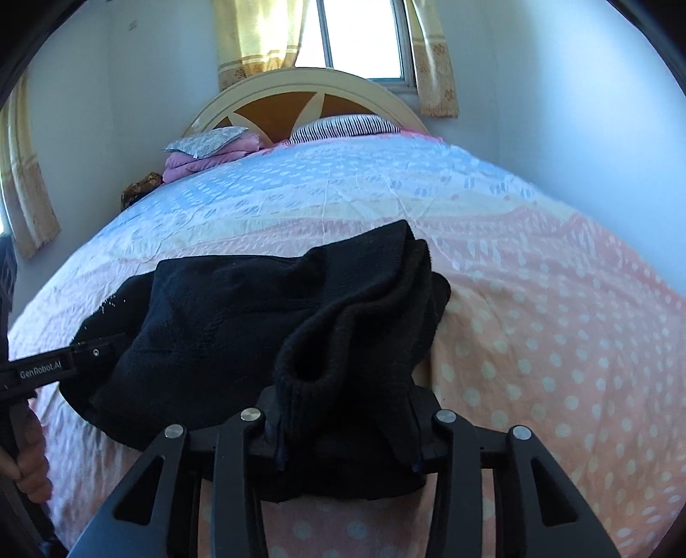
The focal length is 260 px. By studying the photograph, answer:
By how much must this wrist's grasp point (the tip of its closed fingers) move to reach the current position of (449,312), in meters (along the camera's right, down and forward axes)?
(0.068, -0.025, 0.034)

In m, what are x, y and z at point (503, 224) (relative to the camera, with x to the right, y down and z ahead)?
(0.205, -0.091, 0.289)

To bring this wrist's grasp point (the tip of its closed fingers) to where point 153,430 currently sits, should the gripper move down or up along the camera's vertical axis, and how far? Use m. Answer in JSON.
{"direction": "down", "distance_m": 0.027}

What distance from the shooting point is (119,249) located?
0.42 metres

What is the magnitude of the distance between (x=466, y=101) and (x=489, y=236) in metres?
1.83

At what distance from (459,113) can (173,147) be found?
74.07 inches

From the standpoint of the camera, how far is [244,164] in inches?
37.52

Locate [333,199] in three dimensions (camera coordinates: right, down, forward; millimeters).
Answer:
(-19, -155, 409)

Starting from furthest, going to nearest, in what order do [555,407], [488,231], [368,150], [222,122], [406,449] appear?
[222,122]
[368,150]
[488,231]
[555,407]
[406,449]

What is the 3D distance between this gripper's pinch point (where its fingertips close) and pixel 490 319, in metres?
0.10

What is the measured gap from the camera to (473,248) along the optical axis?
0.797ft

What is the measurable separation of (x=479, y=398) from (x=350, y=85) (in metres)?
1.82

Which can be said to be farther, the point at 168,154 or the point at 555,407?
the point at 168,154

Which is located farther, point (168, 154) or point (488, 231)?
point (168, 154)

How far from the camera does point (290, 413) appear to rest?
0.08 metres

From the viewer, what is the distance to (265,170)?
0.72 metres

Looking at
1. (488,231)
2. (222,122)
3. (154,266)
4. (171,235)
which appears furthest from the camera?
(222,122)

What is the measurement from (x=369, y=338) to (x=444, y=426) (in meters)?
0.04

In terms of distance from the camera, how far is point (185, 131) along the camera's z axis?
138.3 centimetres

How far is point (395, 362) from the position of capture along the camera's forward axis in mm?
90

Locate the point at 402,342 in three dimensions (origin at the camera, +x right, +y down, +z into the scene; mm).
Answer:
(22, 18, 97)

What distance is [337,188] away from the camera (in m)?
0.46

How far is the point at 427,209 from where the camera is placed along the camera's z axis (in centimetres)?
34.5

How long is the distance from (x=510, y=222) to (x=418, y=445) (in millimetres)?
331

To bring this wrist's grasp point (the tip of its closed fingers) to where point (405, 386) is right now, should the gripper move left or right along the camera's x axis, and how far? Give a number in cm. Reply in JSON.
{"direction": "right", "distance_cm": 1.9}

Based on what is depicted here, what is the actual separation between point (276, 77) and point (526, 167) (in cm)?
175.4
